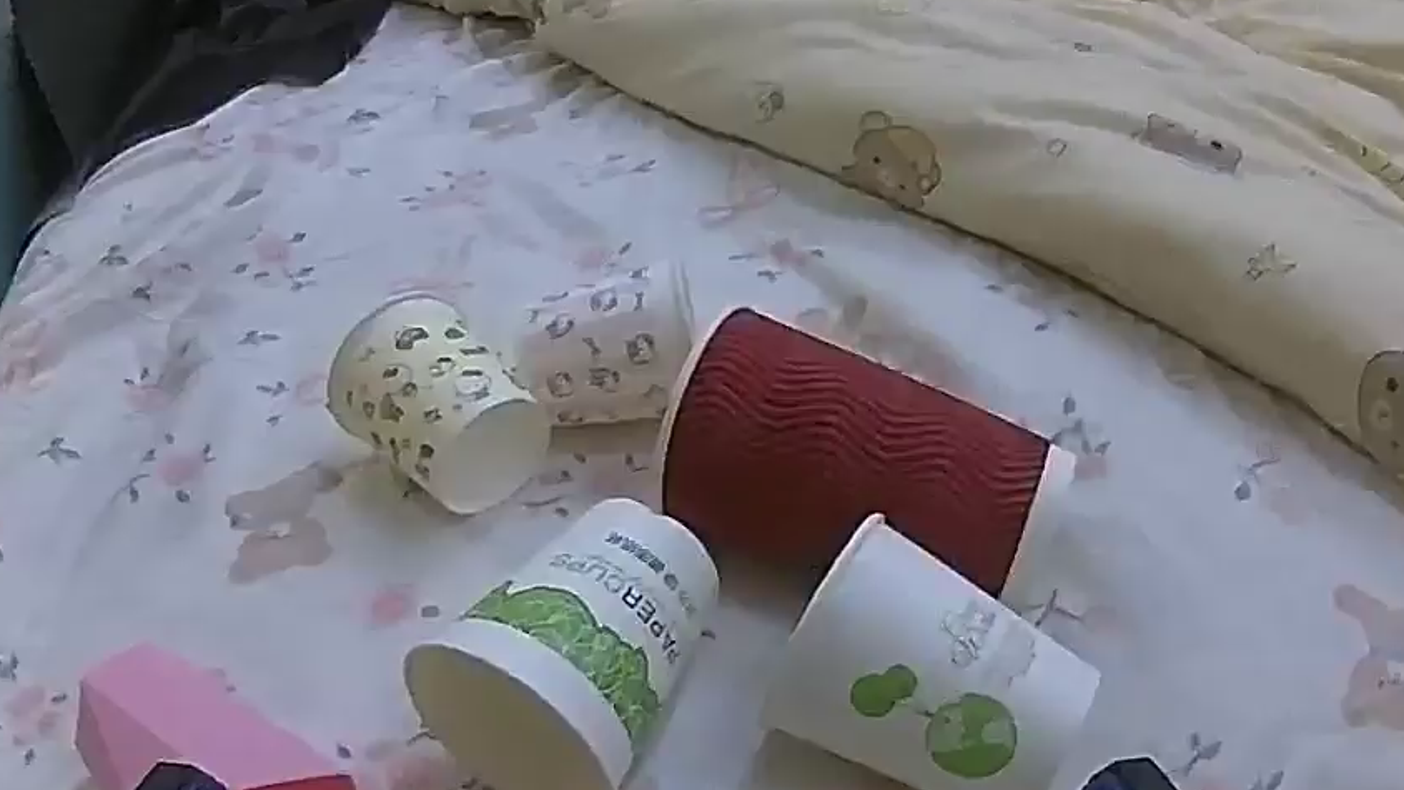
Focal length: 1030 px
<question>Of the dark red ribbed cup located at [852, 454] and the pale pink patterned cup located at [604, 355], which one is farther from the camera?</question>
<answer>pale pink patterned cup</answer>
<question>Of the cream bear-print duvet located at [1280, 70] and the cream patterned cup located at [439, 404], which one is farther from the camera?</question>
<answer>cream bear-print duvet</answer>
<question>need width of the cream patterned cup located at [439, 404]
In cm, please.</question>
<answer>6.0</answer>
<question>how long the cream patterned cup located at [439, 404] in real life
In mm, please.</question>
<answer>92</answer>
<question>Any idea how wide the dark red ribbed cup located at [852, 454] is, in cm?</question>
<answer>7.2</answer>
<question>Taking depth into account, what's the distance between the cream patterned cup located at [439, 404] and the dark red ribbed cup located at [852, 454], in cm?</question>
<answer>15.1</answer>
